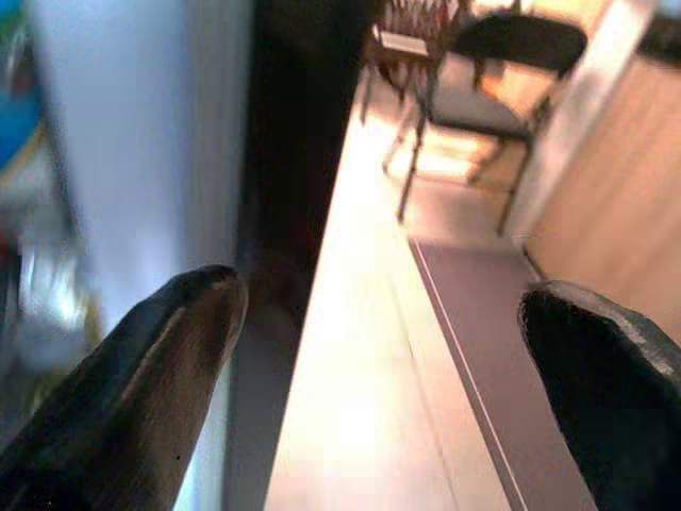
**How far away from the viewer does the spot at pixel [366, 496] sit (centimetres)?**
82.7 cm.

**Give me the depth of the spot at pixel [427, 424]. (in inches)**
35.9 in.

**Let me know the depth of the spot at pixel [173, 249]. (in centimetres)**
10.6 cm.

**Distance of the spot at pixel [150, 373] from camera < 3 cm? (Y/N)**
N.

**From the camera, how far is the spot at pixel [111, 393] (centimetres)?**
5.7 cm.

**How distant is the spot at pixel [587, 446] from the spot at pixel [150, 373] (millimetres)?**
75 mm.

